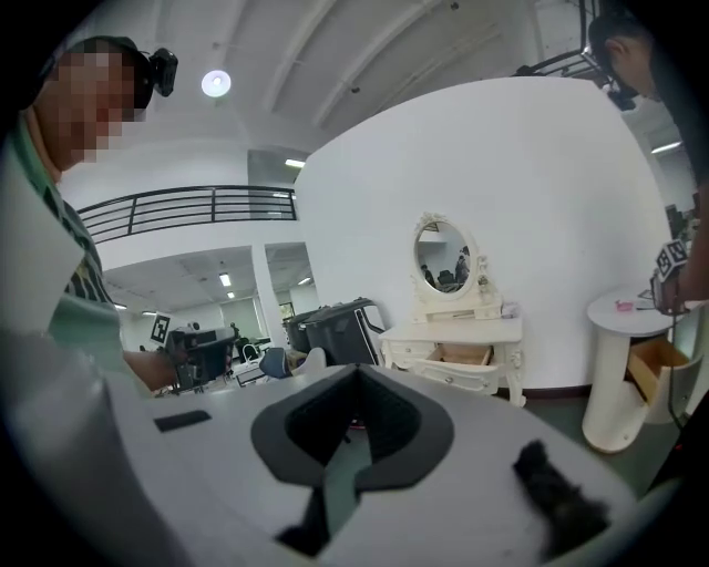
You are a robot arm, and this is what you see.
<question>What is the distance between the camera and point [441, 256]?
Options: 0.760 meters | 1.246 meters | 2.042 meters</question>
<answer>1.246 meters</answer>
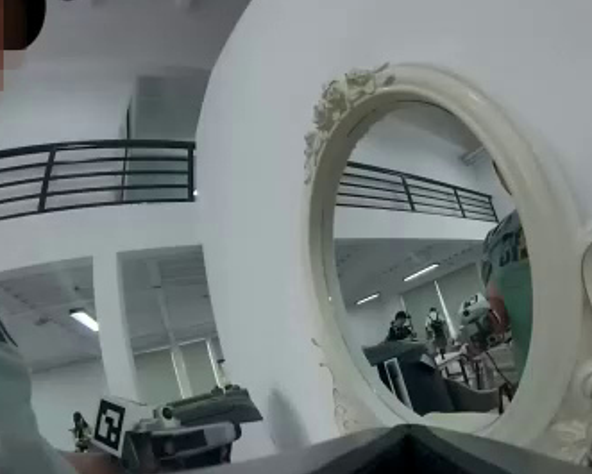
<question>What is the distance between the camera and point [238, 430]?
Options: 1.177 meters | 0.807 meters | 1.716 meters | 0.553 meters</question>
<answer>0.807 meters</answer>
